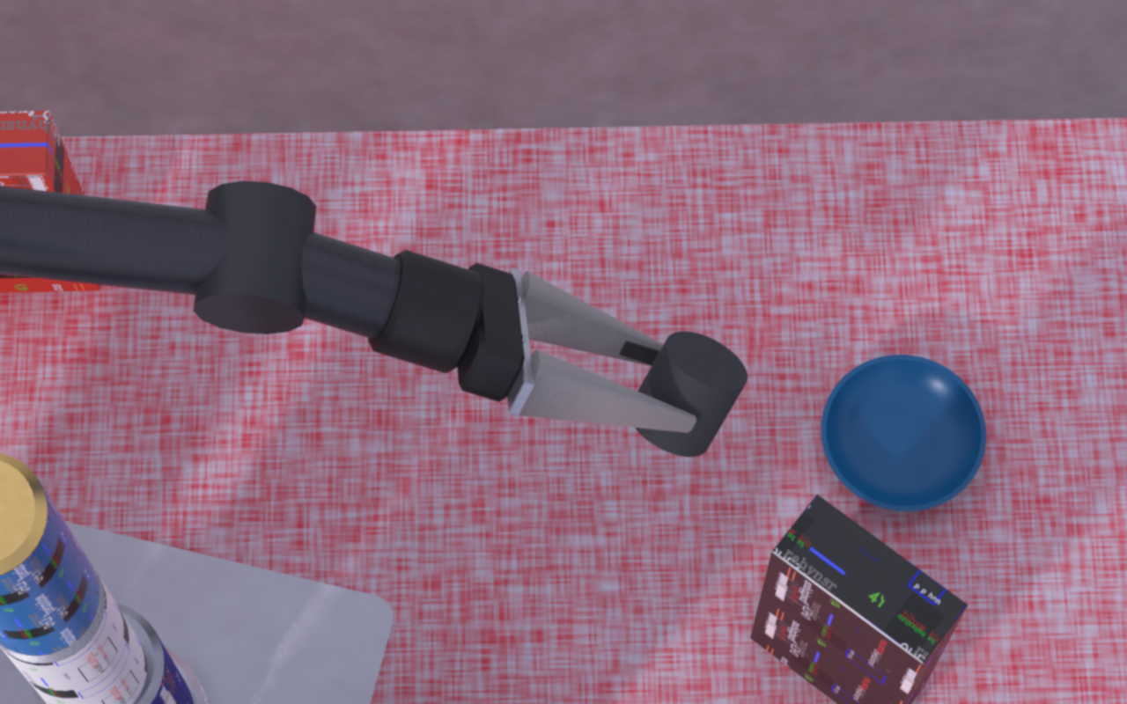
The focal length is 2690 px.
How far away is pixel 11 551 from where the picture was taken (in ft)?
3.463

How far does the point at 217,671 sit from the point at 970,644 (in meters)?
0.414

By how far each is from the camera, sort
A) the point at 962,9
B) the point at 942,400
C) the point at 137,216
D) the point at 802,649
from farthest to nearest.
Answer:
the point at 962,9 → the point at 942,400 → the point at 802,649 → the point at 137,216

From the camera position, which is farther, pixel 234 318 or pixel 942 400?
pixel 942 400

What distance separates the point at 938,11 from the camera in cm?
183.3

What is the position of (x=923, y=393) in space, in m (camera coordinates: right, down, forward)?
(0.204, 0.024, 1.523)

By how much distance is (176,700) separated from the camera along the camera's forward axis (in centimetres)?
136.2

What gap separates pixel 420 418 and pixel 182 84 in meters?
0.493

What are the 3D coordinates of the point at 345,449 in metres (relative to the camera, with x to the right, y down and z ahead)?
(-0.123, 0.055, 1.519)

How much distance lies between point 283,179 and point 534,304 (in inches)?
9.23

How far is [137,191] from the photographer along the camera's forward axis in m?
1.574

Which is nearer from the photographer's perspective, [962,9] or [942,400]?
[942,400]

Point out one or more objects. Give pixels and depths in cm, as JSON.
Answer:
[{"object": "box", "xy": [852, 612], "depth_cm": 130.7}]

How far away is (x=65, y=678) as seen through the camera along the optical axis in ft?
3.970

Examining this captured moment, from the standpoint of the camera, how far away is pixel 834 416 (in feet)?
4.956

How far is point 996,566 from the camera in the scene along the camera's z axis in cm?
149.4

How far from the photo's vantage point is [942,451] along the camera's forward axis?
59.54 inches

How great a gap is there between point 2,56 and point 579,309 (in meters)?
0.632
